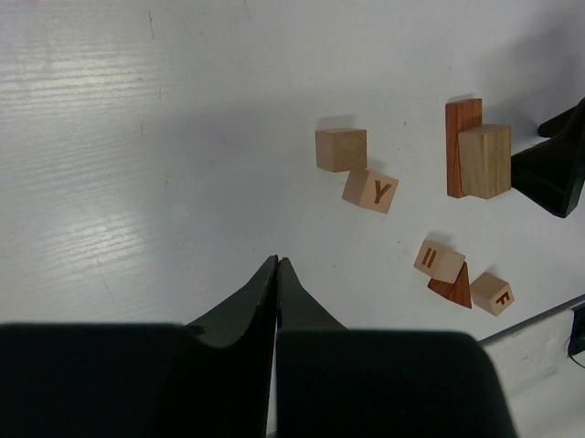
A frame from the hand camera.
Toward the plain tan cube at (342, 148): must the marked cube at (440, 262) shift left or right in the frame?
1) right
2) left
2
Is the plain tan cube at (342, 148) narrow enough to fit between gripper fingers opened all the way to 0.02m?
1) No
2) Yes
1
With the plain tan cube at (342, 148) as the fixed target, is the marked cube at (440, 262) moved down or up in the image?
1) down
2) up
2
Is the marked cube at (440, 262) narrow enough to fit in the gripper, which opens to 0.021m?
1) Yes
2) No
2
